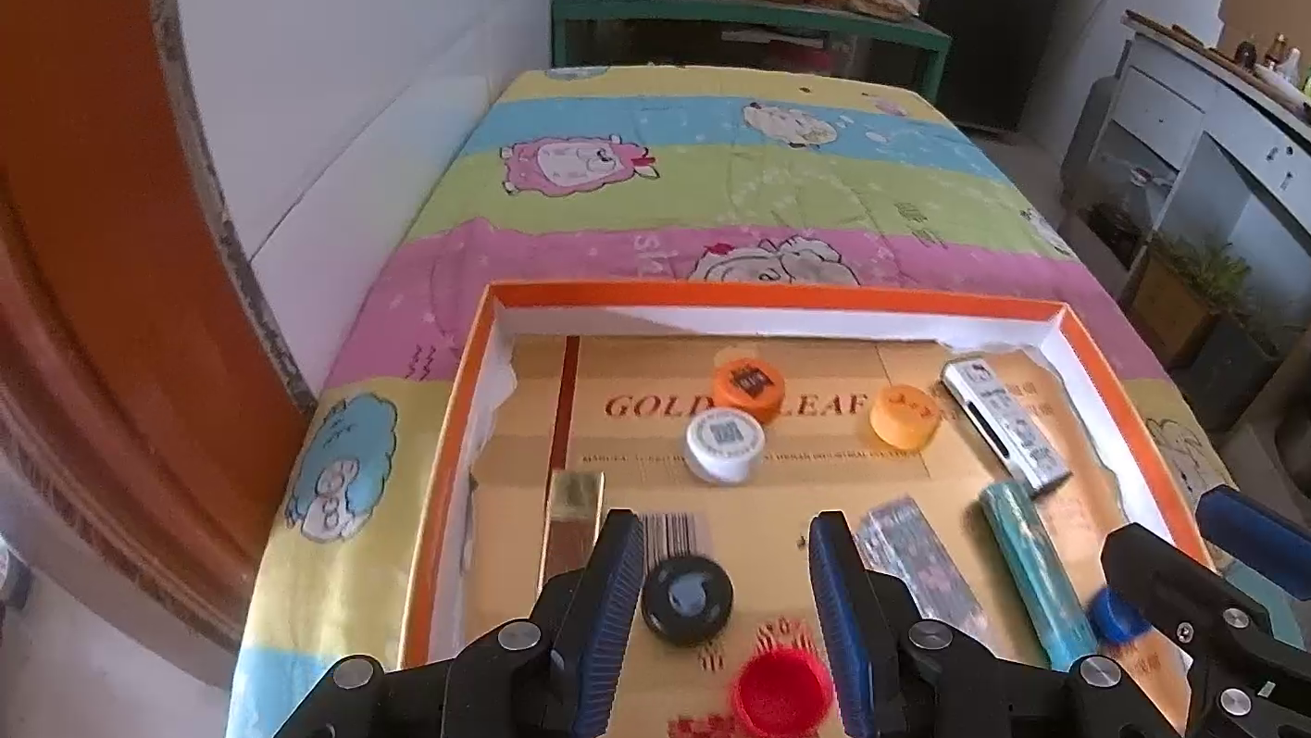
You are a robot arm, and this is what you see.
Which direction, left or right, would you tug the blue cap located at [1118, 623] to get it farther from the middle of the image?
Answer: right
A point further along the ray from the white cap located at [722, 439] past the blue cap located at [1118, 623] lies on which side of the blue cap located at [1118, 623], right or left?
Answer: right
